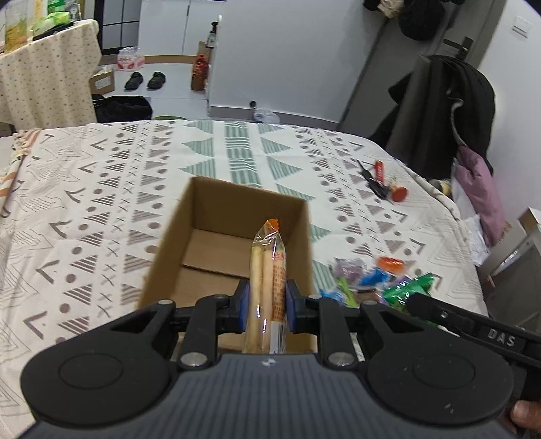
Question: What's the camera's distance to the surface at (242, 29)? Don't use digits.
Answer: one thousand one hundred four millimetres

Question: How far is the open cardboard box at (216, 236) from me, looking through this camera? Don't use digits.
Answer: three hundred sixty-three millimetres

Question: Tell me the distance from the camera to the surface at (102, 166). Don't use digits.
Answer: four hundred seventeen millimetres

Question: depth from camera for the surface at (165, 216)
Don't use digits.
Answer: three hundred seventy-one millimetres

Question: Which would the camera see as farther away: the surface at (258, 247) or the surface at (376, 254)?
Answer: the surface at (376, 254)

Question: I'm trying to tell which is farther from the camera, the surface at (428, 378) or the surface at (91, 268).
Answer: the surface at (91, 268)

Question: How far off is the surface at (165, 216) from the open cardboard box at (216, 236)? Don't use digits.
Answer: ninety-one millimetres

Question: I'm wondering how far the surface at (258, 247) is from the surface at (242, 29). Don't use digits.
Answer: one thousand four hundred eighty millimetres

